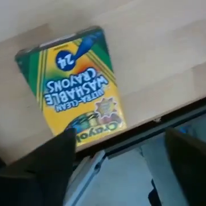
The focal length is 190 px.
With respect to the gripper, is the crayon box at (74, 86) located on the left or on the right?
Left
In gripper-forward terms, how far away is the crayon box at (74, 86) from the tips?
Around 2.3 inches
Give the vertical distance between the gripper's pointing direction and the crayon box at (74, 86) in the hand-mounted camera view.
Up by 0.6 inches
